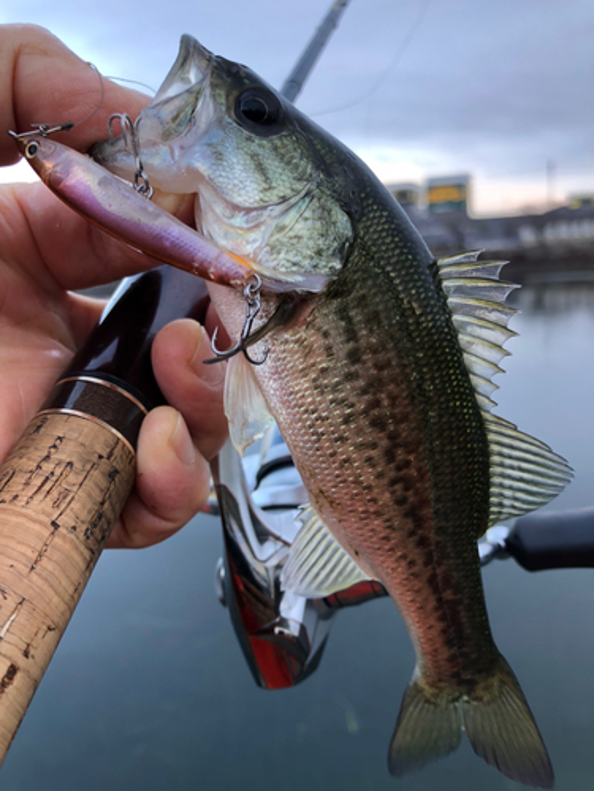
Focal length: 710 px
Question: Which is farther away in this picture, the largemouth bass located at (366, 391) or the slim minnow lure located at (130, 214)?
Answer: largemouth bass

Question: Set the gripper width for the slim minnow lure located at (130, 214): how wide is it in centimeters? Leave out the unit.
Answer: 1

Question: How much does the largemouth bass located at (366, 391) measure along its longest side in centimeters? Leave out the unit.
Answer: 20

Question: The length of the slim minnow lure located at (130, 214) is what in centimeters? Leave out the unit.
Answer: 6

